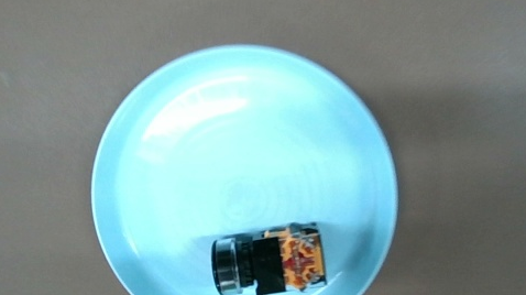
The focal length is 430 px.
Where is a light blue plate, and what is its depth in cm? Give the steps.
Position in the image: (239, 138)
Edge pixels: (99, 147), (389, 244)
Size in pixels = √((389 − 99)² + (244 − 147)²) = 306 px
Actual size ≈ 18.4 cm
Distance = focal length × actual size ÷ size in pixels = 430 × 18.4 ÷ 306 = 25.9 cm
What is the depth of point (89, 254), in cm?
29.0
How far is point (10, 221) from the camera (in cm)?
28.8
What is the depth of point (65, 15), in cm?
26.2
